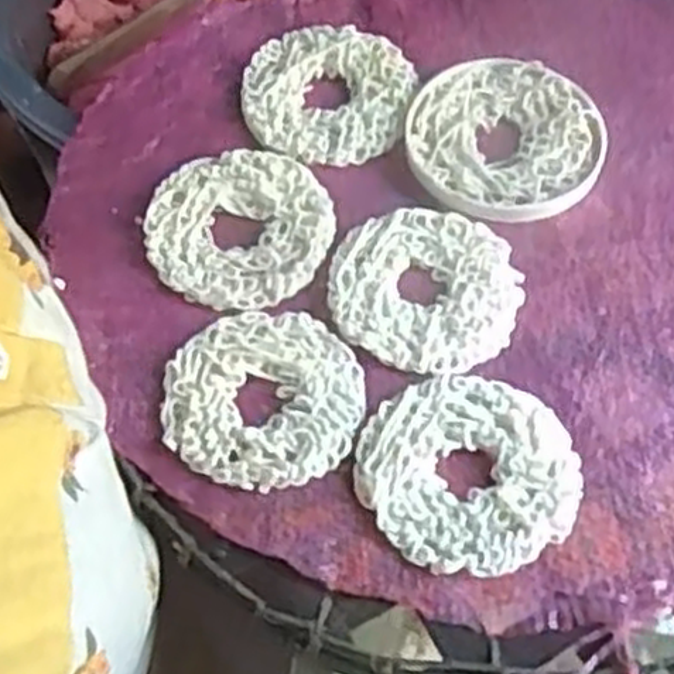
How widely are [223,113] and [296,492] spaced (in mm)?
197

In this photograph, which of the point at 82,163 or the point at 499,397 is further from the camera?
the point at 82,163

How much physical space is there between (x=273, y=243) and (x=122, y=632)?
7.24 inches

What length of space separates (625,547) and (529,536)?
0.035 metres

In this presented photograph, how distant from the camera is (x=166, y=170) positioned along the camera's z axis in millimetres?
469

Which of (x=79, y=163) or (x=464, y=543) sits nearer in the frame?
(x=464, y=543)

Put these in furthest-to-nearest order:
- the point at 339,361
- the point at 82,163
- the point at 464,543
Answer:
the point at 82,163
the point at 339,361
the point at 464,543

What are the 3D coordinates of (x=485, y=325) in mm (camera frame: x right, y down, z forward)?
(61, -5, 426)

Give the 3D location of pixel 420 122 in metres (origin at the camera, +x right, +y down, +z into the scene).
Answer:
(0.039, -0.099, 0.477)

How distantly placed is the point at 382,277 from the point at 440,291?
0.025 meters

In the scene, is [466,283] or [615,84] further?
[615,84]

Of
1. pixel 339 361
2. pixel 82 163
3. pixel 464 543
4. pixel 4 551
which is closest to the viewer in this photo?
pixel 4 551

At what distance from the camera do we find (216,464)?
1.302ft

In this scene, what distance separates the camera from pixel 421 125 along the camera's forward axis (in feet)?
1.565

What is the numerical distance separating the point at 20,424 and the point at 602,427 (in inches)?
8.72

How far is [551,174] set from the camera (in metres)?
0.460

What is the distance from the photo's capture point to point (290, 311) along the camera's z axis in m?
0.431

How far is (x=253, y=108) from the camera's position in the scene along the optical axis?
483 millimetres

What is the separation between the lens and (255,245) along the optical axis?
450 millimetres

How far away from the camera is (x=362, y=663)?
362 millimetres

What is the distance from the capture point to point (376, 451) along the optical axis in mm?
399

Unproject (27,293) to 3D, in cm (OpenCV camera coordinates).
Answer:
(-10.6, -1.5, 34.8)
